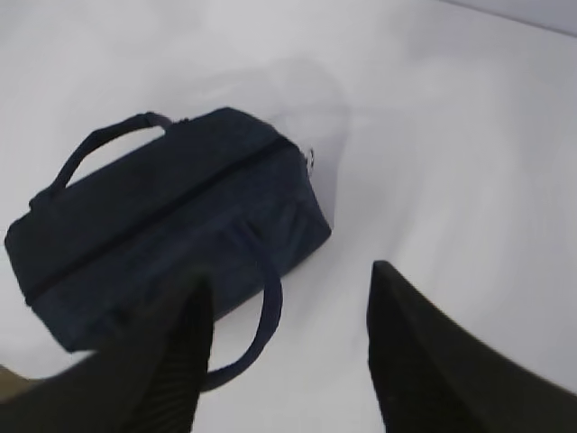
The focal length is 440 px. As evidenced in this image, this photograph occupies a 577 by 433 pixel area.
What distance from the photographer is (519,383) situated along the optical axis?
0.067 m

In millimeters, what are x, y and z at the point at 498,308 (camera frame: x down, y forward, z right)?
(108, 447, 208)

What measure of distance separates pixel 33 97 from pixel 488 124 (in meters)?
0.566

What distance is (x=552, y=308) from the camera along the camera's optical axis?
1.442 feet

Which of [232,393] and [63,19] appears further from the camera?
[63,19]

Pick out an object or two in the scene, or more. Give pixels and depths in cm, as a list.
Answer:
- bag [172, 226]: 32.7 cm

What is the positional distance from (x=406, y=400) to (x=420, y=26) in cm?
53.3

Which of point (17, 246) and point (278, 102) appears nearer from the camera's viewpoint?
point (17, 246)

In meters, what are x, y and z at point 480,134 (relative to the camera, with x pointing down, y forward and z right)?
(-0.072, 0.493, 0.211)

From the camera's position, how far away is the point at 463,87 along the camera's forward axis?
50.9 centimetres

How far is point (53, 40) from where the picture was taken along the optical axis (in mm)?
605

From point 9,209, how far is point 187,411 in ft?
1.843

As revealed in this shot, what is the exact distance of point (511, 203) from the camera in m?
0.470

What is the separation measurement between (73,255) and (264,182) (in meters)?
0.151

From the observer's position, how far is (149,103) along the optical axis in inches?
22.33

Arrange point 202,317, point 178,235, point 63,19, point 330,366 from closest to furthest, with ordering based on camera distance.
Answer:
point 202,317 → point 178,235 → point 330,366 → point 63,19

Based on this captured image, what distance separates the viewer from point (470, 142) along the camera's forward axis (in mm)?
493

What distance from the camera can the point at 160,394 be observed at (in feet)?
0.251
